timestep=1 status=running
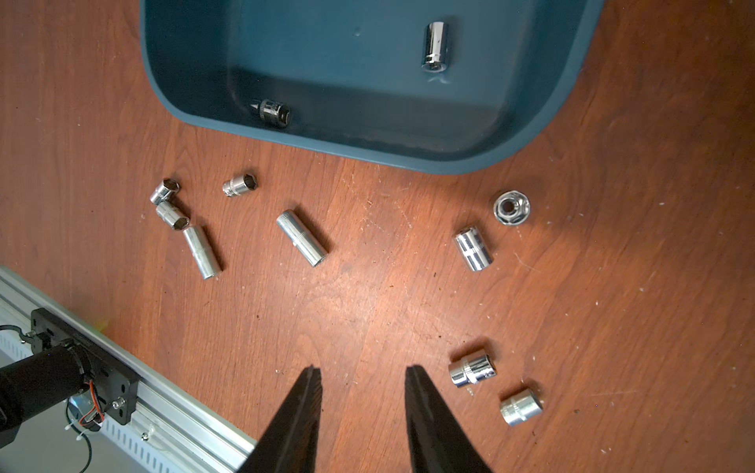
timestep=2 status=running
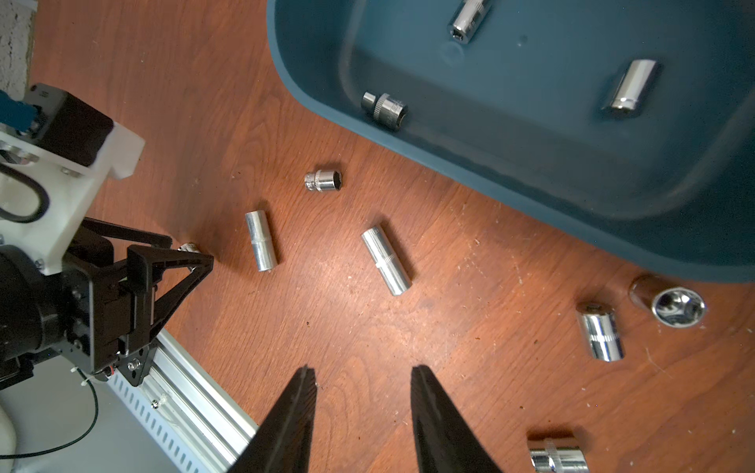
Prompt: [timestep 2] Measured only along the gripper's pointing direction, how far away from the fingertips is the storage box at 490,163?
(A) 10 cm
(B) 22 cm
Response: (A)

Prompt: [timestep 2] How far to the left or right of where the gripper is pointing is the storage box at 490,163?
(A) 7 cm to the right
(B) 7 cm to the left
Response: (A)

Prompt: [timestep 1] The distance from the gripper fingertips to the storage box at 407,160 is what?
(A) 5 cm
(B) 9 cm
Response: (B)

